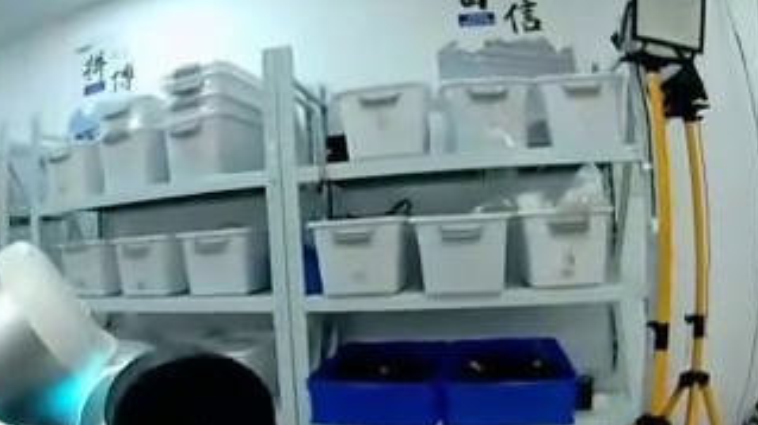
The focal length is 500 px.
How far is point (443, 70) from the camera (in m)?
1.943
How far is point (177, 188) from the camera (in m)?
1.732
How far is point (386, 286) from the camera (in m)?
1.518
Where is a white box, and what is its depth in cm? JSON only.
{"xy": [226, 259], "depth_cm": 172.7}
